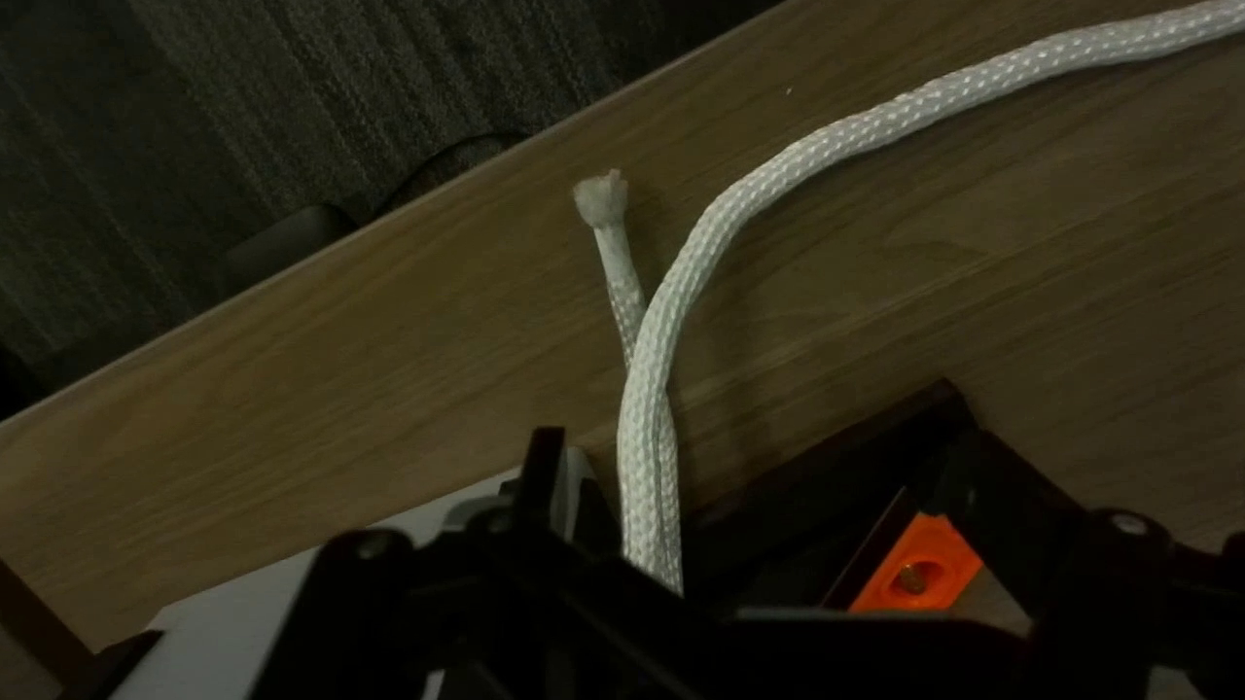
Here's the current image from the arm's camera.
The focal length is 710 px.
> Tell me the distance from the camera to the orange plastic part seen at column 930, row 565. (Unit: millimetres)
~296 mm
